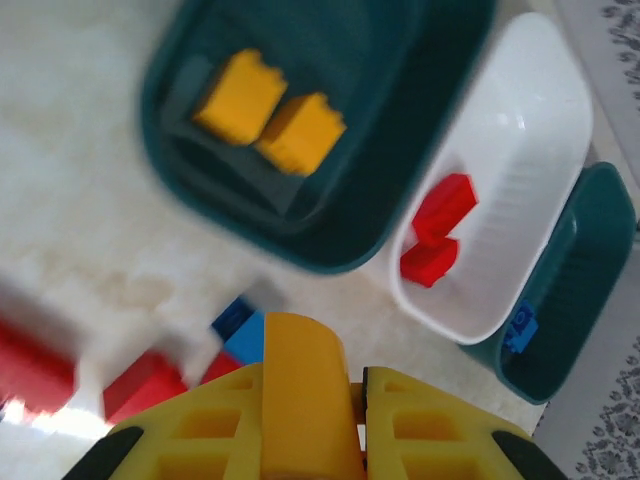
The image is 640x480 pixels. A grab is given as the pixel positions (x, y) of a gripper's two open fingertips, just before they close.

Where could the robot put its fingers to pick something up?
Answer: [[202, 155], [256, 45]]

